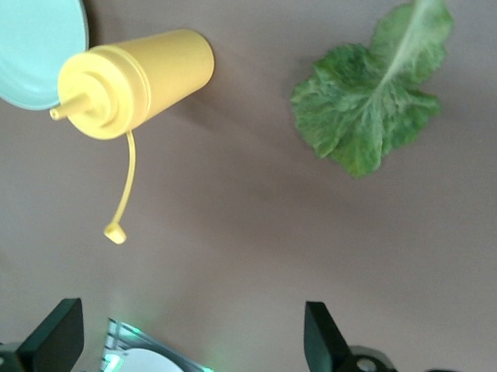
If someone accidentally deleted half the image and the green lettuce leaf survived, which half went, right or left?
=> left
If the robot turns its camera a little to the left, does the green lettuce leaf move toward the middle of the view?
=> no
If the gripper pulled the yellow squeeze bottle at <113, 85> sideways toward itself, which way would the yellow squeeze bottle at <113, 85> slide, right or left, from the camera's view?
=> right
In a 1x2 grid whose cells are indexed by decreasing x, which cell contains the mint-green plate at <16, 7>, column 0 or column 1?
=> column 1
